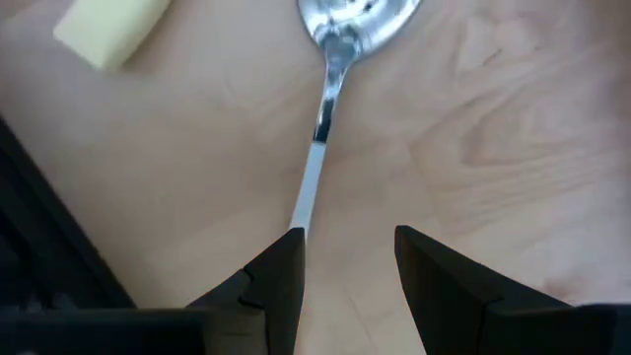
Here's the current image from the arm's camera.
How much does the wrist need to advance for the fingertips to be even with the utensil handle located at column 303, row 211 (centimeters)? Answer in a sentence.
In the pointing direction, the distance still to close between the jaws and the utensil handle located at column 303, row 211 is 1.1 cm.
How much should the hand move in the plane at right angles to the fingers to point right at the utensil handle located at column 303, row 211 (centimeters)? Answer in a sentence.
The sideways and vertical offset from the gripper's axis to the utensil handle located at column 303, row 211 is 1.6 cm left and 0.4 cm up.
